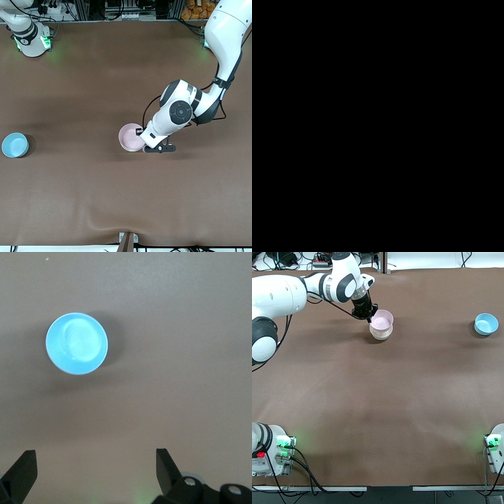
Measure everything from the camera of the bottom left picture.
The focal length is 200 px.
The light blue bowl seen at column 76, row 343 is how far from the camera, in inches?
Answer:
I'd estimate 17.0 inches.
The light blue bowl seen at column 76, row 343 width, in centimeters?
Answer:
The light blue bowl seen at column 76, row 343: about 12.2 centimeters.
